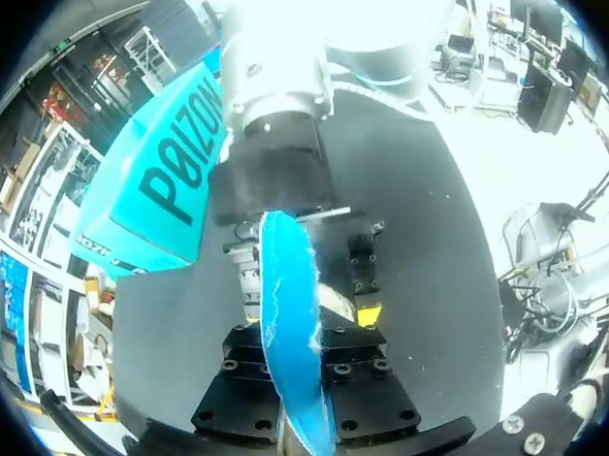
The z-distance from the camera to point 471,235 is 22.9 centimeters.
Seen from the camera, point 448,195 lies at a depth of 27.1 centimeters.
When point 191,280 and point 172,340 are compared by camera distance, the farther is point 191,280.
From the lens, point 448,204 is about 26.4 centimeters away.
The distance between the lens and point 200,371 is 21.6 centimeters.
